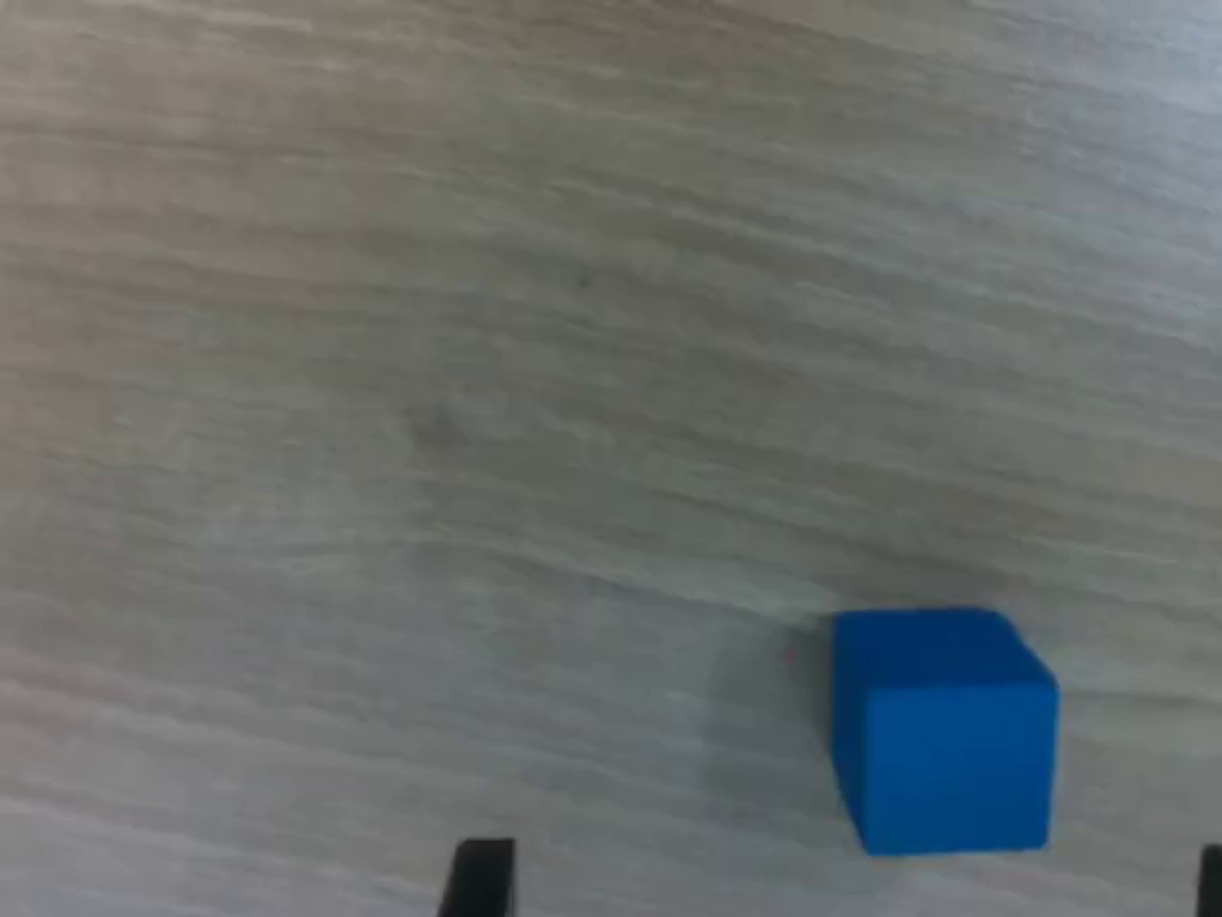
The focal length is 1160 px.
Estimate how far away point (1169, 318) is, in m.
0.17
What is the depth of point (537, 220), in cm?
16.0
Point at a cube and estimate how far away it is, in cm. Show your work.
Pixel: (944, 702)
Endpoints: (945, 610), (945, 853)
Span in pixels = 853 - 610 = 243 px
Actual span ≈ 3.5 cm
Depth = focal length × actual span / span in pixels = 1160 × 3.5 / 243 = 16.7 cm
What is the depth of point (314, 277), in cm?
16.1
